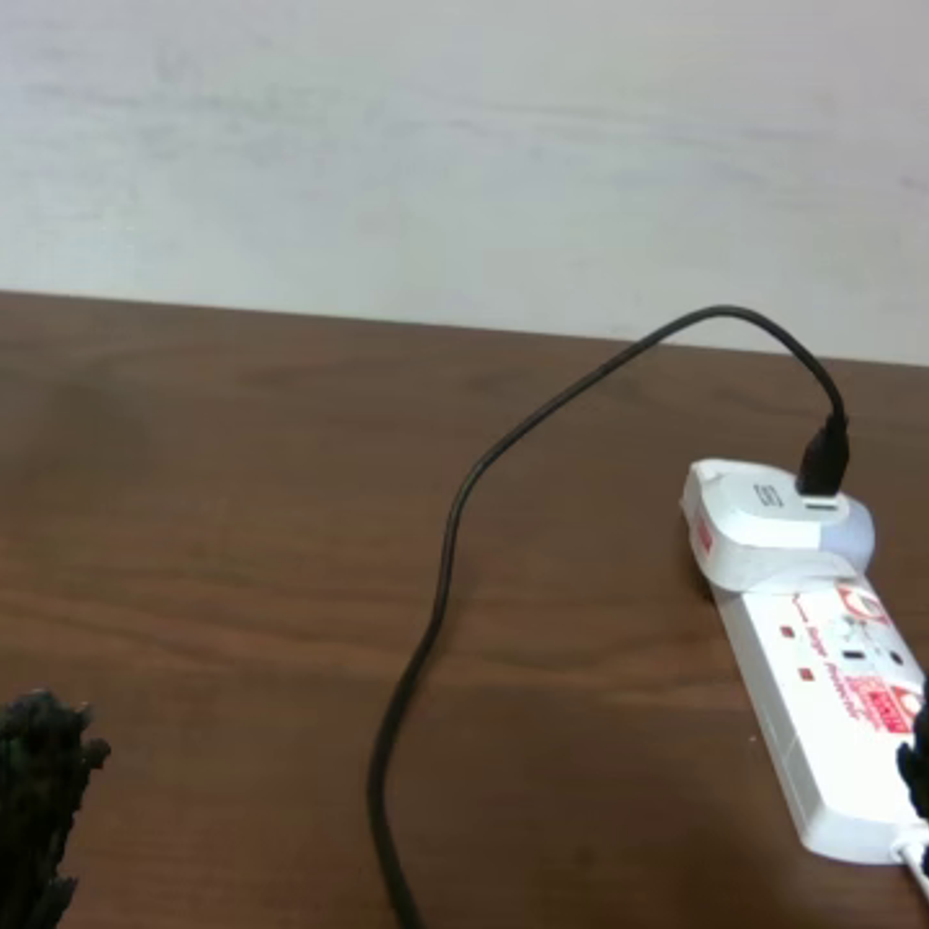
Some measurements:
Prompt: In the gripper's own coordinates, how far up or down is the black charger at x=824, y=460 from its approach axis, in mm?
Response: down 75 millimetres

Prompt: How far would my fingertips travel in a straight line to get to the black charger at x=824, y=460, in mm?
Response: about 299 millimetres

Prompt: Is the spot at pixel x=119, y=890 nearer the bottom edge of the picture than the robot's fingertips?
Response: yes

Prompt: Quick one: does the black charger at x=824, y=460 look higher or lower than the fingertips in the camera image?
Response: higher

